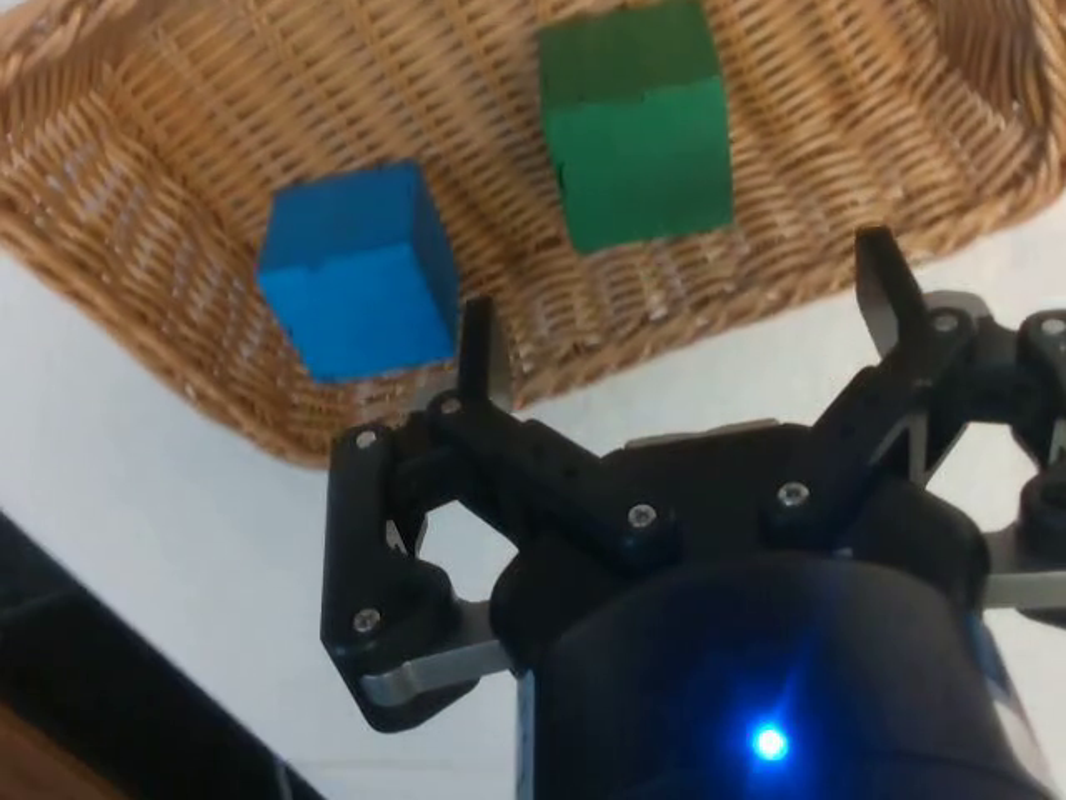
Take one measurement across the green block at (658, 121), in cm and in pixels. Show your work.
Physical size ≈ 4.8 cm
Endpoints: (546, 142), (726, 109)
Size in pixels = √((726 − 546)² + (142 − 109)²) = 183 px
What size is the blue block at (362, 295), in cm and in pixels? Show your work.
Physical size ≈ 6.6 cm
Endpoints: (334, 177), (381, 375)
Size in pixels = √((381 − 334)² + (375 − 177)²) = 204 px
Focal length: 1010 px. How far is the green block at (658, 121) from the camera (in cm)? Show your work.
Depth = focal length × physical size ÷ size in pixels = 1010 × 4.8 ÷ 183 = 26.5 cm
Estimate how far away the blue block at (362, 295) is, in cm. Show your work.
Depth = focal length × physical size ÷ size in pixels = 1010 × 6.6 ÷ 204 = 32.7 cm
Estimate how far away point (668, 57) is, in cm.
27.5
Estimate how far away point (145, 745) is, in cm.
176.0
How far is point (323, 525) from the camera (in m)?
0.50
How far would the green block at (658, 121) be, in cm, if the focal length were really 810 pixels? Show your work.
Depth = focal length × physical size ÷ size in pixels = 810 × 4.8 ÷ 183 = 21.2 cm
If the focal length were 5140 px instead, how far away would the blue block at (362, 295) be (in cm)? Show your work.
Depth = focal length × physical size ÷ size in pixels = 5140 × 6.6 ÷ 204 = 166.3 cm
